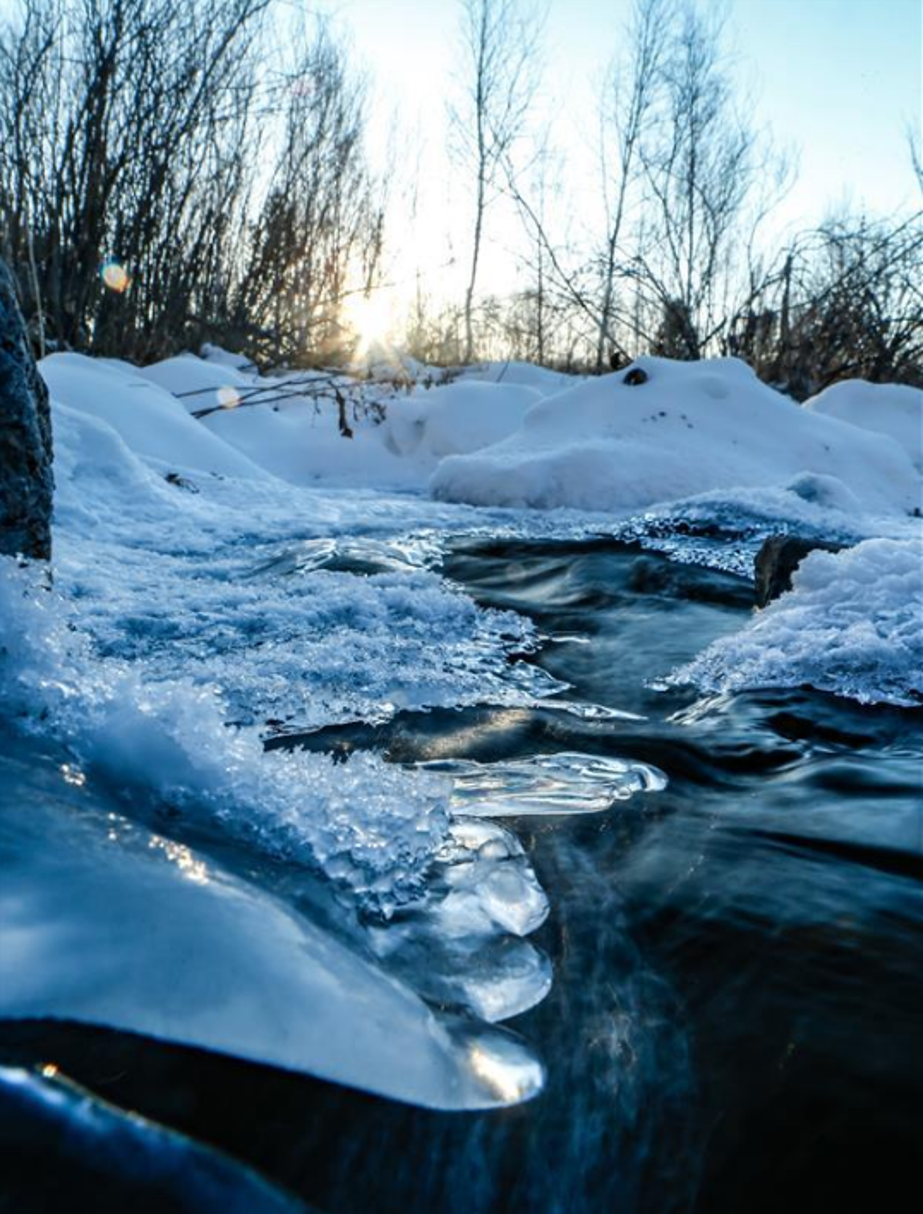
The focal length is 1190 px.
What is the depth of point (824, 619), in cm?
160.7
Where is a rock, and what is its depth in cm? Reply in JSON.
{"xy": [783, 563], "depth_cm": 183.9}
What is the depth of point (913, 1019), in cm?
104.5
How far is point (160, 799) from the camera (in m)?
1.132
